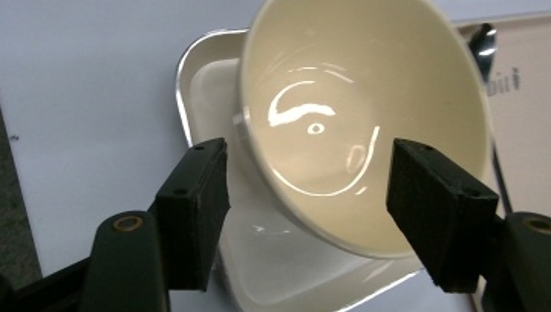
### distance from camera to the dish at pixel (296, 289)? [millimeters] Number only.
174

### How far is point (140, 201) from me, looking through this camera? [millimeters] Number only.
157

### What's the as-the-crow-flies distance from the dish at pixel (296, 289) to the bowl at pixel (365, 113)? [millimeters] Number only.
106

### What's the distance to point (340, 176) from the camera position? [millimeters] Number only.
186

